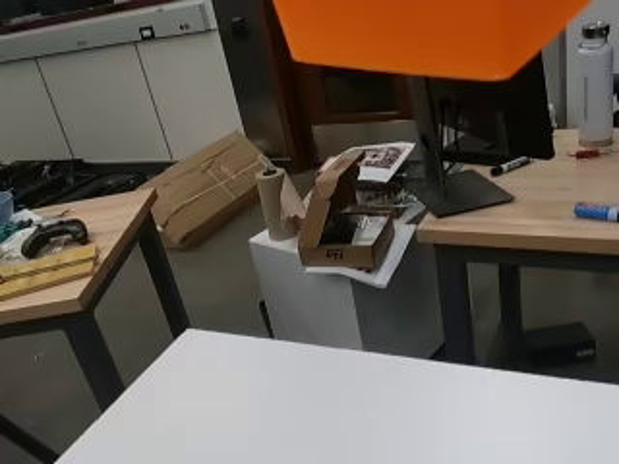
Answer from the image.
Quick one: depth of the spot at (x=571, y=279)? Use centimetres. Close to 224 centimetres.
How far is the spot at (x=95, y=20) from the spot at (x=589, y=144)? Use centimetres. Close to 372 centimetres.
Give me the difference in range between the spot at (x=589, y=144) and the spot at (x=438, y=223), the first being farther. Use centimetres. By about 24 centimetres.
